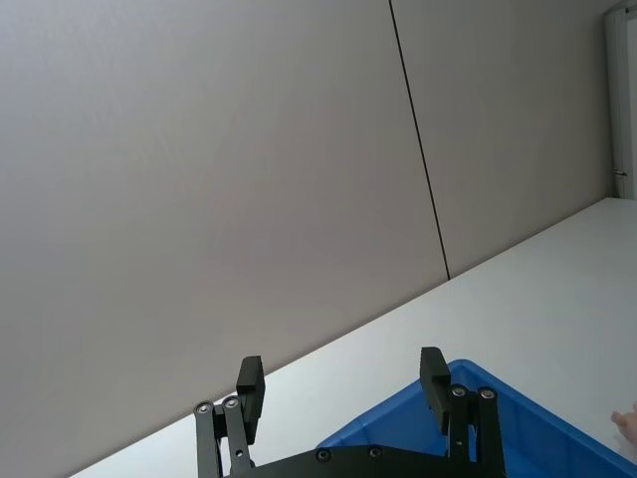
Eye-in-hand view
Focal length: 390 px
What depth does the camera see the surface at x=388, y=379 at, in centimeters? 49.8
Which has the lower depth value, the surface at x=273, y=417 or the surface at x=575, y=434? surface at x=575, y=434
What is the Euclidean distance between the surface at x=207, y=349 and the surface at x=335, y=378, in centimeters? 18.2
